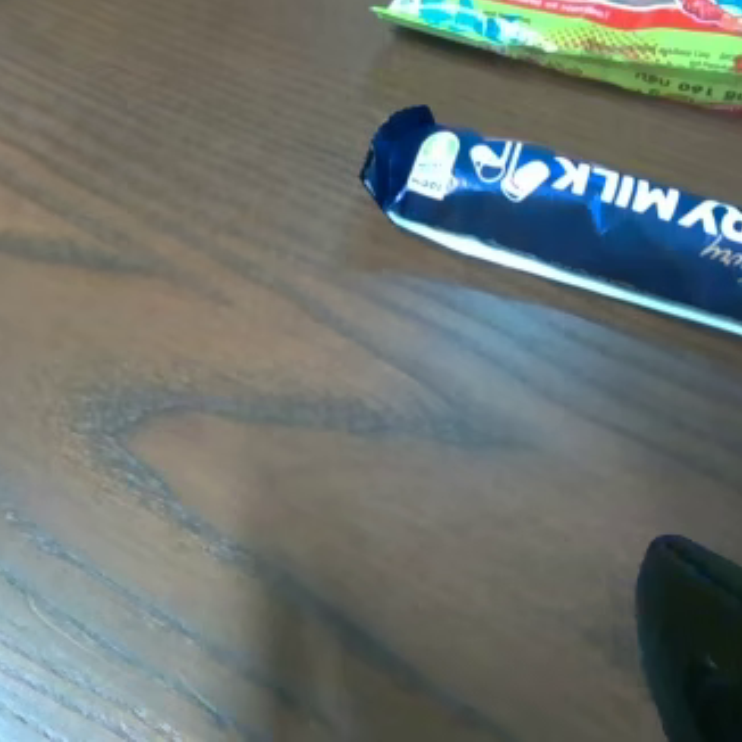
If the Haribo bag seen at <695, 12> were shoved to the left across the picture, would it head toward the middle or the edge? the middle
To push the Haribo bag seen at <695, 12> off the nearer of the photo's left and right edges, which side of it do I poke, left or right? left
Does hugging the left side of the frame give less or more clearance from the blue wrapper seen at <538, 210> than hugging the right side? more
